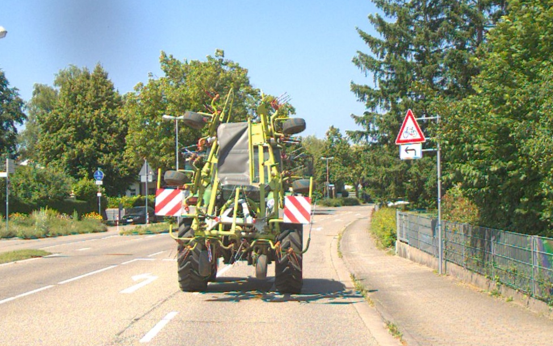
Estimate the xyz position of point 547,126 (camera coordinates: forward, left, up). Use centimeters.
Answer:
(1194, -350, 57)

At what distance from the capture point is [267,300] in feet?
50.9

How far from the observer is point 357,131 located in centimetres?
5412

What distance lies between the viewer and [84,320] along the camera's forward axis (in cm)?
1267

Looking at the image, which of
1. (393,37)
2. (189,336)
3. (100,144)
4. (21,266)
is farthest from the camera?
(100,144)

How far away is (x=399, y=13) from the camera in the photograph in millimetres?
54147

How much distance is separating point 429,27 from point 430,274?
36278mm

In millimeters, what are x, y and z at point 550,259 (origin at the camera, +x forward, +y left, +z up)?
(12571, -3740, -1122)

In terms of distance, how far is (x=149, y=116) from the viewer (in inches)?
2338

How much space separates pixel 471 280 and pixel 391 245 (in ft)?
45.4

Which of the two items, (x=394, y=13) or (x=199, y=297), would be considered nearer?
(x=199, y=297)

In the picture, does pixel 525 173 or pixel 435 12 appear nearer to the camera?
pixel 525 173

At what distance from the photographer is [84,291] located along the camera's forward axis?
55.6 feet

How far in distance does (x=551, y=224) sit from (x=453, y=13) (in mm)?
39672

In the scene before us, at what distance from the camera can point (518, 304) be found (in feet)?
45.0

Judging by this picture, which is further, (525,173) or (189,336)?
(525,173)

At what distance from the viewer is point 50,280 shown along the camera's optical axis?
19.3m

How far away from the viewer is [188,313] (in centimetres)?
1354

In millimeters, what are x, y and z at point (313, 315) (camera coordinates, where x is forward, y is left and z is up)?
(13499, -537, -2002)

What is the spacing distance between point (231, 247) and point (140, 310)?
1.93 meters

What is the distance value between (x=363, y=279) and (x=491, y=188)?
5358 millimetres

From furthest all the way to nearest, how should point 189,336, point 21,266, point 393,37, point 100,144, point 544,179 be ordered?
point 100,144 → point 393,37 → point 21,266 → point 544,179 → point 189,336

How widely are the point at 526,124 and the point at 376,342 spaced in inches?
144
